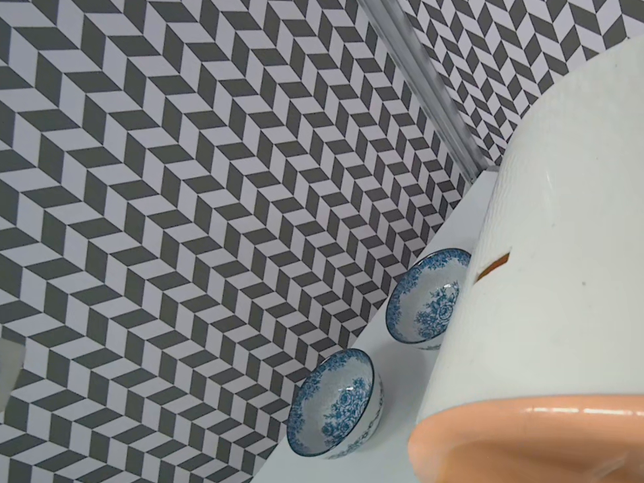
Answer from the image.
### Does the point at <109, 423> appear deeper in the image than the point at <410, 224>? Write 1 for yes and 0 for no.
0

### I need to know which is nearer the camera, the point at <366, 439> or the point at <608, 73>.
point at <608, 73>

### What's the camera depth reading for the point at <260, 452> (centimetres)? No need to be exact. Just the number.
63

### What depth would a depth sensor at the camera report for the point at <435, 254> (centimetres)? No need to be exact. Just the number.
49

